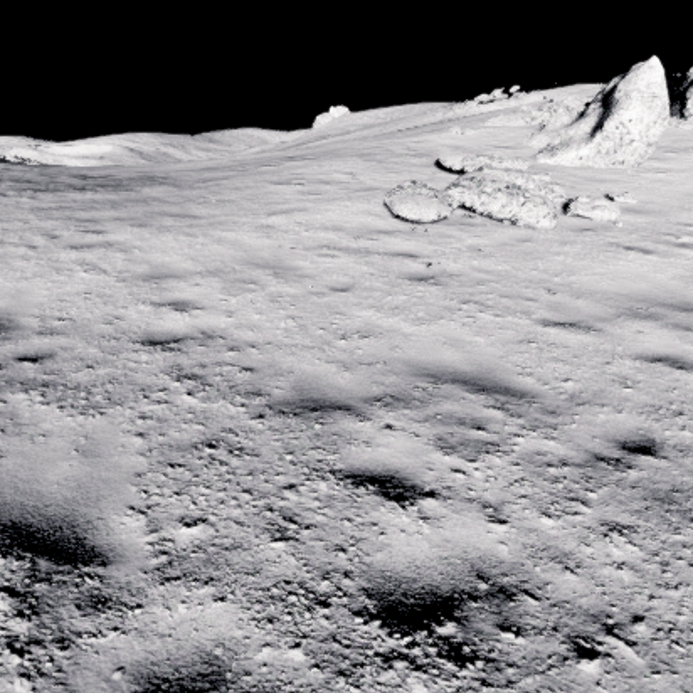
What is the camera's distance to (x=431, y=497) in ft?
13.3

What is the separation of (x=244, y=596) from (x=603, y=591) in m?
2.15

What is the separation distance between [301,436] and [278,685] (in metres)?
2.07

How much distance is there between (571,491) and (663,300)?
508cm

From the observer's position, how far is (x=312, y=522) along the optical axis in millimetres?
3663

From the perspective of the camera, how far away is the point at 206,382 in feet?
17.2

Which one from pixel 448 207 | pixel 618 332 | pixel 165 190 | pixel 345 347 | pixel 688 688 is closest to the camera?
pixel 688 688

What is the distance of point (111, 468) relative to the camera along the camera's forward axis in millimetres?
3911

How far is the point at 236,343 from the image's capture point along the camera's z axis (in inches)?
242

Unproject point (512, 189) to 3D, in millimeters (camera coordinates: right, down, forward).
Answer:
(3248, -3166, 11130)

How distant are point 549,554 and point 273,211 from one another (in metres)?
9.27

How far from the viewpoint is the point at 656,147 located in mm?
15685

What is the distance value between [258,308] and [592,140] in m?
11.6

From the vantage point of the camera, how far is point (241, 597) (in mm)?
3067

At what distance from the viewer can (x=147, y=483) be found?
3.80 metres

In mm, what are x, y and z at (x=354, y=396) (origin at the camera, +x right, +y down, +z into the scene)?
(48, 469, 5229)

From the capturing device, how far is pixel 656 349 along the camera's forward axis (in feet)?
22.1

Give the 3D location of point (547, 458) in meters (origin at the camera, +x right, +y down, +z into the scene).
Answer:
(1.61, 0.90, 4.64)

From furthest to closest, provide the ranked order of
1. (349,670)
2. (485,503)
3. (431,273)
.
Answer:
1. (431,273)
2. (485,503)
3. (349,670)

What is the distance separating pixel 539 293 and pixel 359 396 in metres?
4.10

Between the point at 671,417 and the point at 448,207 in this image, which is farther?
the point at 448,207

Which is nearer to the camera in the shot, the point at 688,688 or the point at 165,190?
the point at 688,688

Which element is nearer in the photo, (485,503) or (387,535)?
(387,535)
